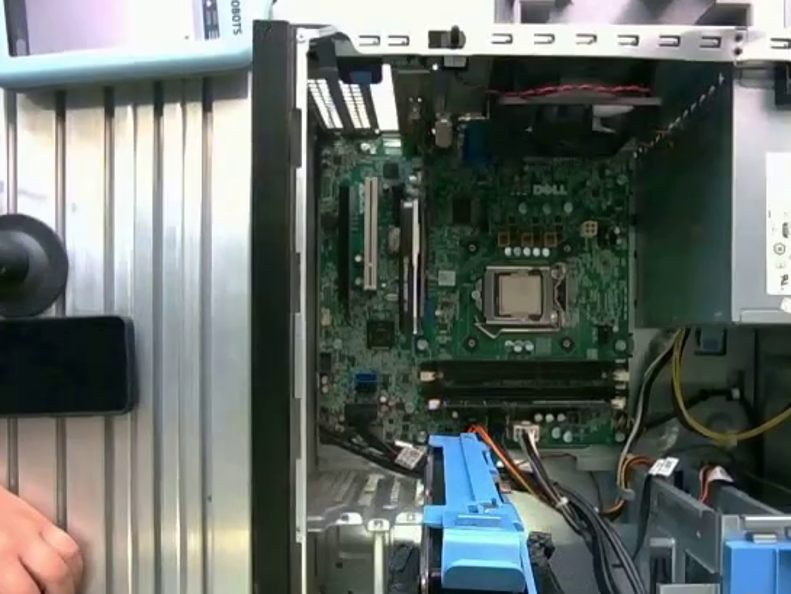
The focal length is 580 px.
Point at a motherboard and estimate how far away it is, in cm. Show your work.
Position in the image: (475, 299)
Endpoints: (319, 287), (629, 298)
Apparent size = √((629 - 319)² + (298 - 287)²) = 310 px
Actual size ≈ 24.5 cm
Depth = focal length · actual size / apparent size = 580 · 24.5 / 310 = 45.8 cm
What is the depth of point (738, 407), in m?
0.46
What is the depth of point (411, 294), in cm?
38.0
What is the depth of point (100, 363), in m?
0.45
